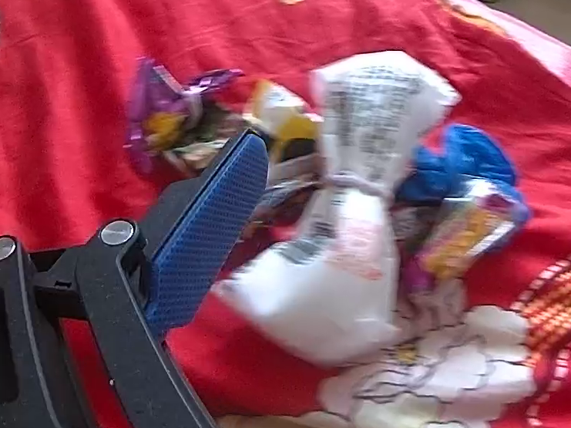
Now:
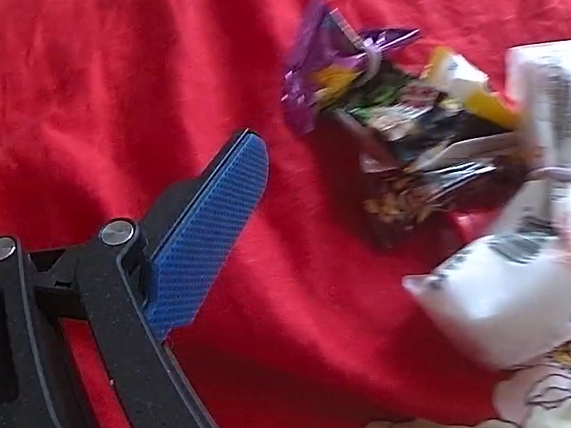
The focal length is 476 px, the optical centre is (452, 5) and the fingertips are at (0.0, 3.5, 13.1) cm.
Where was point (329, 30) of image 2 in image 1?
[157, 84]
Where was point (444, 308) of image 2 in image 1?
[241, 308]
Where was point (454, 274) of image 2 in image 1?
[245, 277]
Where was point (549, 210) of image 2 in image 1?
[330, 214]
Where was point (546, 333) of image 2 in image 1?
[334, 329]
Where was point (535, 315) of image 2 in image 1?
[314, 313]
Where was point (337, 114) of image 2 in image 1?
[165, 154]
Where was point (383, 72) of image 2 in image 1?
[208, 113]
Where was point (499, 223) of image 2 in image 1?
[298, 231]
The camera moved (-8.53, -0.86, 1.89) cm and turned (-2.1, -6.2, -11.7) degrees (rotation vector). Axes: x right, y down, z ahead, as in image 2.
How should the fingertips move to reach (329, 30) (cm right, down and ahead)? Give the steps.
Match in image 1: (157, 84)
Lens distortion: too large to triangulate
Estimated depth ≈ 22.4 cm
Right of the camera ≈ -6.0 cm
Down from the camera ≈ 1.2 cm
From the fingertips = (right, down, depth) - fingertips = (-6.0, 1.2, 22.4) - (0.0, 3.5, 13.1) = (-6.0, -2.3, 9.3) cm
Between the fingers? no
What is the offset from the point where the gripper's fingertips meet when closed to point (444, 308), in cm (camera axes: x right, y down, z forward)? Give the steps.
Match in image 1: (241, 308)
Lens distortion: too large to triangulate
Estimated depth ≈ 13.9 cm
Right of the camera ≈ -0.3 cm
Down from the camera ≈ 10.4 cm
From the fingertips = (right, down, depth) - fingertips = (-0.3, 10.4, 13.9) - (0.0, 3.5, 13.1) = (-0.3, 6.9, 0.8) cm
Between the fingers? no
